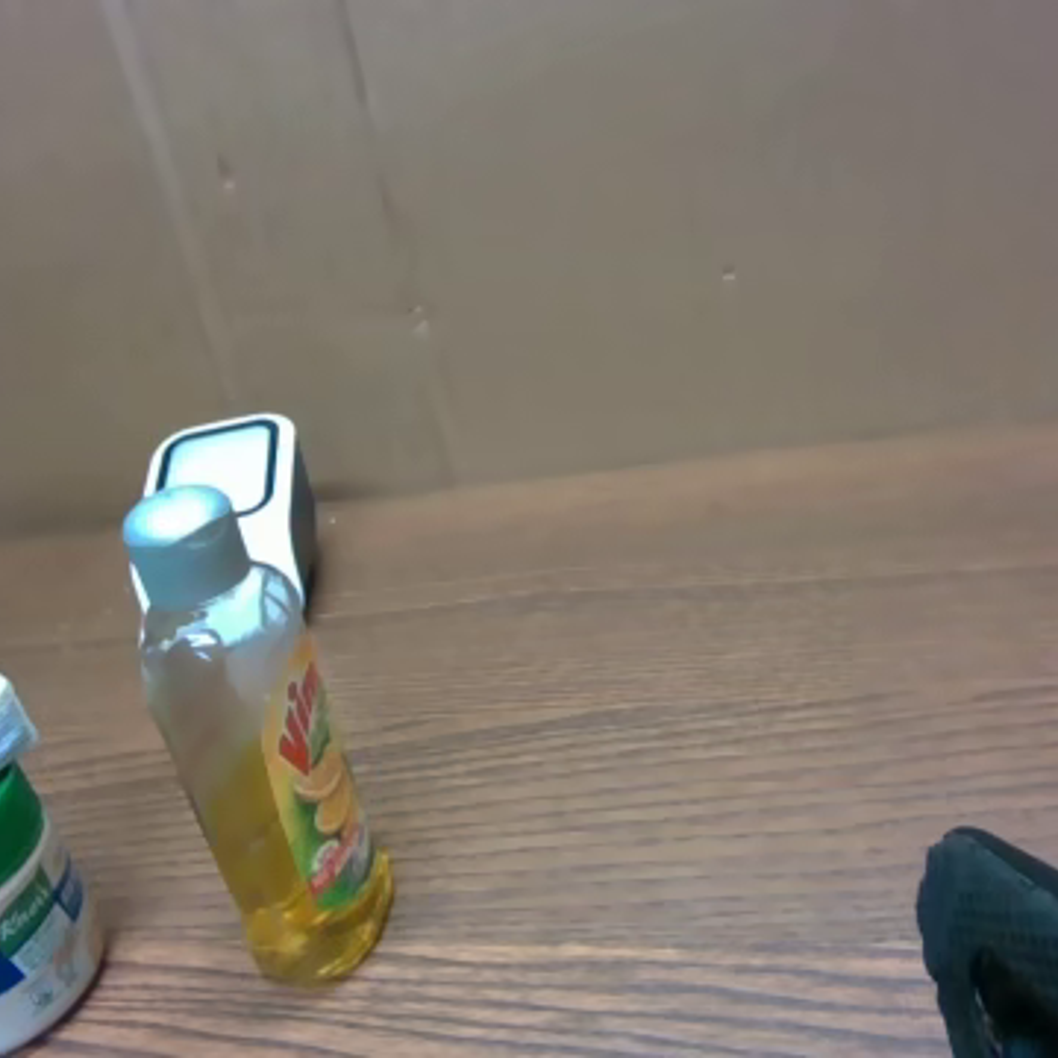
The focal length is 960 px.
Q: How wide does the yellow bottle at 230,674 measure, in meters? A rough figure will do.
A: roughly 0.05 meters
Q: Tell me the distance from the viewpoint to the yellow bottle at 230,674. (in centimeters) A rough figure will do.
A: roughly 27 centimeters
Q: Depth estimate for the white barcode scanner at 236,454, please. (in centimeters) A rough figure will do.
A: roughly 55 centimeters
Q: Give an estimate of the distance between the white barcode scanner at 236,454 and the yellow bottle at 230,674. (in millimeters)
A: roughly 297 millimeters
